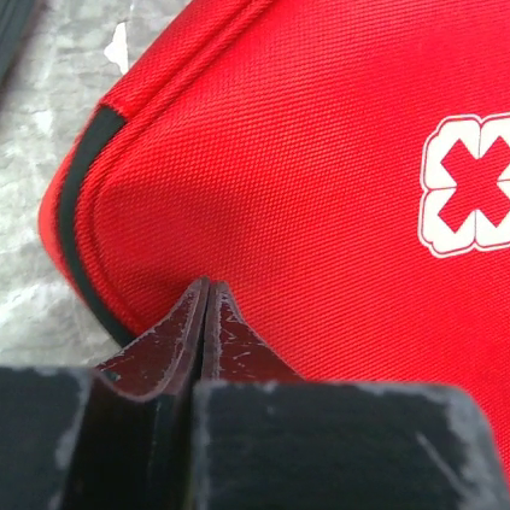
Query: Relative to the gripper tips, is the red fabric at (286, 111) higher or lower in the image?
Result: The red fabric at (286, 111) is higher in the image.
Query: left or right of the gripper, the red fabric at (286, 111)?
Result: Right, that's it.
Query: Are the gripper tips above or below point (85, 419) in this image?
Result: The gripper tips appear above point (85, 419) in the image.
